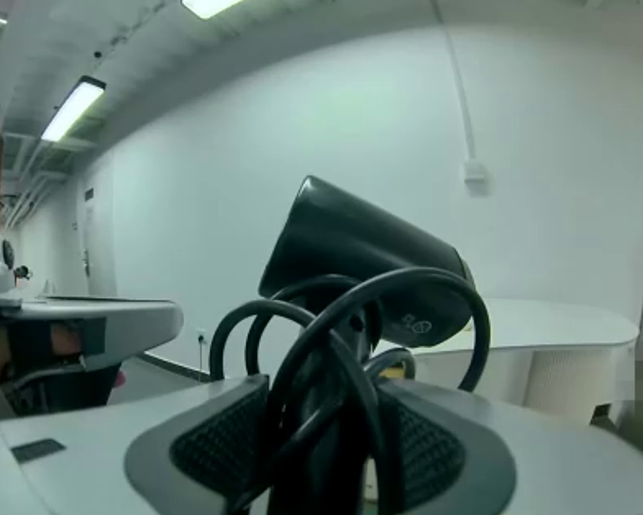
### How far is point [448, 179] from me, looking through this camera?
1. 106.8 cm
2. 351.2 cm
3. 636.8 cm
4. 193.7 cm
1. 106.8 cm

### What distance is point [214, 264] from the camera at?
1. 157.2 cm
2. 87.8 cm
1. 157.2 cm

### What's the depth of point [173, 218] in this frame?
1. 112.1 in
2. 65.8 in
2. 65.8 in

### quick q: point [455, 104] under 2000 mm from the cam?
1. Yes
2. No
1. Yes

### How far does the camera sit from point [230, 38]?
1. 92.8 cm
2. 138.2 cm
2. 138.2 cm

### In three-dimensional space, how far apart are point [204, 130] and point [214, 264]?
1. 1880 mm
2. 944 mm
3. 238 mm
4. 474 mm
2. 944 mm

